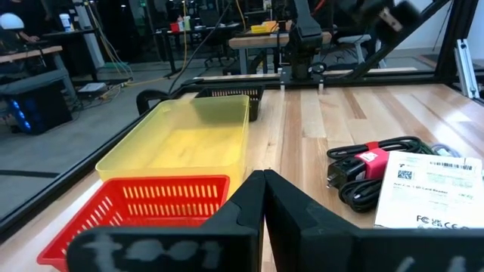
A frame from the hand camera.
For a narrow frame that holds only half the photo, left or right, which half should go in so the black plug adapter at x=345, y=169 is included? right
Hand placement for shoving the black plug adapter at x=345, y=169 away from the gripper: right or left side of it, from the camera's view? left
